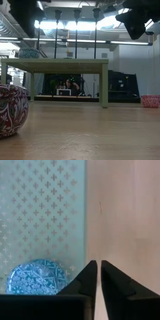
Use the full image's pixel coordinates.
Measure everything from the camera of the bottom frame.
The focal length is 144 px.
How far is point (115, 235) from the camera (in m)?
0.287
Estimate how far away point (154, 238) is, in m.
0.270
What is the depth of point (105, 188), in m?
0.285
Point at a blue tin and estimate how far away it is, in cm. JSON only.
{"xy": [36, 276], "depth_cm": 14.2}
